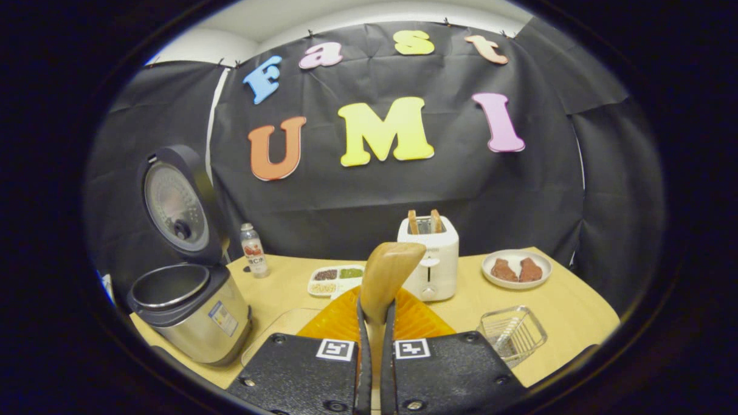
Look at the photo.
Q1. What depth does the camera see point [278, 222] at?
A1. Roughly 0.762 m.

Q2. Judging from the image, how far is the wooden spoon at [388, 279] from point [319, 84]?
A2. Roughly 0.921 m.

Q3. Which of these is closer to the viewer: point [454, 267] or the wooden spoon at [388, 279]?
A3. The wooden spoon at [388, 279].

Q4. From this vantage point, how far off is point [319, 84]?
A4. Roughly 0.689 m.

Q5. Estimate depth: point [373, 67].
A5. Roughly 0.661 m.

Q6. How far away from the viewer does point [323, 294] sit?
A6. Roughly 0.410 m.

Q7. What's the camera depth reading for point [489, 290]?
A7. Roughly 0.350 m.

Q8. At what distance from the camera does point [314, 143] appear?
A8. Roughly 0.722 m.

